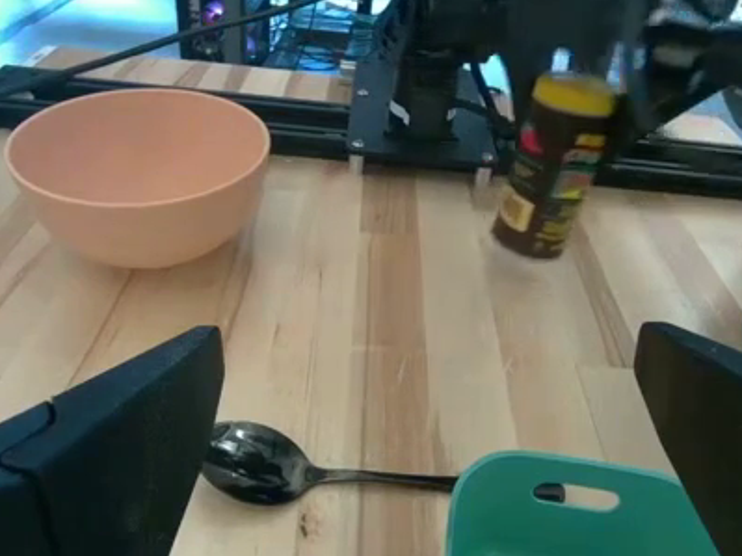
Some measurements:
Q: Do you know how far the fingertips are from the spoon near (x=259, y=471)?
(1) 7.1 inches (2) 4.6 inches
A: (1) 7.1 inches
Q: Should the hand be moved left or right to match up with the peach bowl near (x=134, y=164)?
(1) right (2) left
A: (2) left
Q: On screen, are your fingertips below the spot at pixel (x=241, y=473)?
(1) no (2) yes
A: (1) no
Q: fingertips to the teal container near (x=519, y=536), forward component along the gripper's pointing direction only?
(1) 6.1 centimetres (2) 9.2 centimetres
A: (2) 9.2 centimetres
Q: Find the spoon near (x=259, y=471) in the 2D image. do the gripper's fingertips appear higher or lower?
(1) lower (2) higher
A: (2) higher
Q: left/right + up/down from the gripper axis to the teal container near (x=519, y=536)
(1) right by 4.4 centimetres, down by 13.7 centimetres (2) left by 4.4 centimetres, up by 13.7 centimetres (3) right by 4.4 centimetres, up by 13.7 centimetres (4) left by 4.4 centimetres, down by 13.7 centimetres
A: (1) right by 4.4 centimetres, down by 13.7 centimetres
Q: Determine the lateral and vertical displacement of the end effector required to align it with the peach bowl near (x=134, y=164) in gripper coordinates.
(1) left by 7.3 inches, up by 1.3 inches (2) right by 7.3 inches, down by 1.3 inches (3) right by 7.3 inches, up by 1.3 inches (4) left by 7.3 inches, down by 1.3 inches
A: (4) left by 7.3 inches, down by 1.3 inches
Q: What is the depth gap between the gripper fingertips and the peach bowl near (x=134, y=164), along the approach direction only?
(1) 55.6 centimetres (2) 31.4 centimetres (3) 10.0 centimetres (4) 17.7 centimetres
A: (2) 31.4 centimetres
